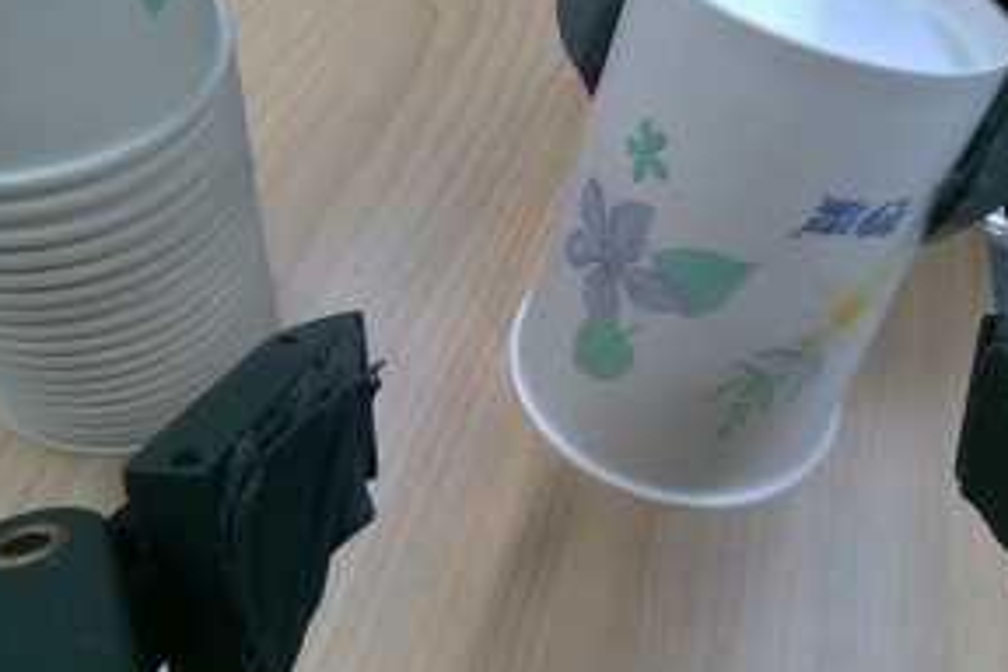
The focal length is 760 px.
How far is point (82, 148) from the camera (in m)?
0.116
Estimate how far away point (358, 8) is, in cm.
29.7
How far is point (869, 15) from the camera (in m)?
0.102
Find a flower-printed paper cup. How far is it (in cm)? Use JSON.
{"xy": [810, 61], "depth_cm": 8.8}
